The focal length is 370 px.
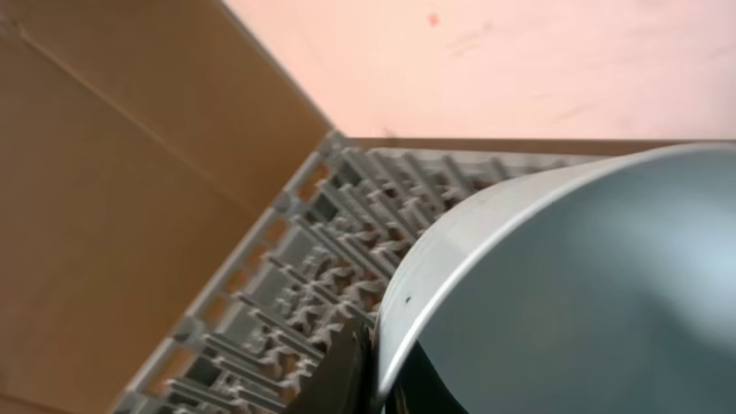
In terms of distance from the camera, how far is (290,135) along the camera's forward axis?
2.169 ft

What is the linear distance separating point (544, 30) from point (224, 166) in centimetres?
48.7

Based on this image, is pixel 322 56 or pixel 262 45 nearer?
pixel 322 56

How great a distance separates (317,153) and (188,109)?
0.222m

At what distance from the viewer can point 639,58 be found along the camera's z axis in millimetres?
278

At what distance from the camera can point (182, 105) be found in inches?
21.63

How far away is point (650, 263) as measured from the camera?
11.8cm

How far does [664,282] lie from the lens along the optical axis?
0.386 ft

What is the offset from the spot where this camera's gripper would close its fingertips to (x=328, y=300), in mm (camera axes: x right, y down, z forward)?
(-48, 73, 334)

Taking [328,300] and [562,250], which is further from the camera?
[328,300]

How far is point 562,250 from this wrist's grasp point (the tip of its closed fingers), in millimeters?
67

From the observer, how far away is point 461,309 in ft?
0.378

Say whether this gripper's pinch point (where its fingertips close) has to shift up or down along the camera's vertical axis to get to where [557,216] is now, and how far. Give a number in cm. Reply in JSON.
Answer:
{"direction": "up", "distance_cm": 3.1}

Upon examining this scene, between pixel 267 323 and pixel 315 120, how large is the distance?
38.3cm

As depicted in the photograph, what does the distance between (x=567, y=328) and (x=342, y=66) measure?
478 mm

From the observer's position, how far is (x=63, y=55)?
1.512 feet

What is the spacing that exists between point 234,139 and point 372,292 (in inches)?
14.28

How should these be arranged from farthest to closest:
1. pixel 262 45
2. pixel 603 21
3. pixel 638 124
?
pixel 262 45 > pixel 638 124 > pixel 603 21

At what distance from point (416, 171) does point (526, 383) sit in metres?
0.331

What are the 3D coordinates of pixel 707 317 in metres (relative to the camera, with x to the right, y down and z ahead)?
(0.100, 0.033, 0.110)

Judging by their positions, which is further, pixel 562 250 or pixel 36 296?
pixel 36 296

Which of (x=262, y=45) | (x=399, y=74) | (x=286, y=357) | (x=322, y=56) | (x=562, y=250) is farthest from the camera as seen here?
(x=262, y=45)

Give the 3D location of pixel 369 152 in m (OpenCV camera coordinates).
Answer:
(-0.002, -0.073, 0.494)

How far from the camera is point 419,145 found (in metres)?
0.550

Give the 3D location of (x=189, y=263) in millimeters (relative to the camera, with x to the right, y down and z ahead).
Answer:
(-288, 89, 589)

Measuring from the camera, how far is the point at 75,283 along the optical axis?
503 mm

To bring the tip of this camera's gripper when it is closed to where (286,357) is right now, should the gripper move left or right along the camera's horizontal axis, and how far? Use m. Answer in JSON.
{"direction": "left", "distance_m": 0.094}
